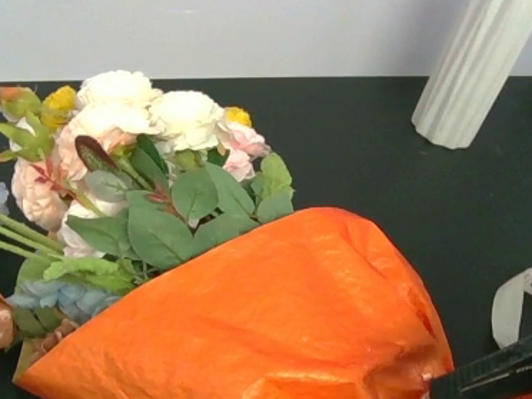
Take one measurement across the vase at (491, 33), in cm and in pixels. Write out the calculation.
Actual size: about 7.3 cm
Edge pixels: (461, 19), (523, 48)
Size in the image = sqrt((523 - 461)^2 + (48 - 19)^2) = 68 px
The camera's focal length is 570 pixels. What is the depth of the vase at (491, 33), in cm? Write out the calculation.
Depth = focal length * actual size / size in the image = 570 * 7.3 / 68 = 61.2 cm
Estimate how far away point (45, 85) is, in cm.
59.8
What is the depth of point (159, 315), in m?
0.32
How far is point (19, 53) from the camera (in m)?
0.57
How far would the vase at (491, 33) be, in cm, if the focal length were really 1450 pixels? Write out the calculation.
Depth = focal length * actual size / size in the image = 1450 * 7.3 / 68 = 155.7 cm
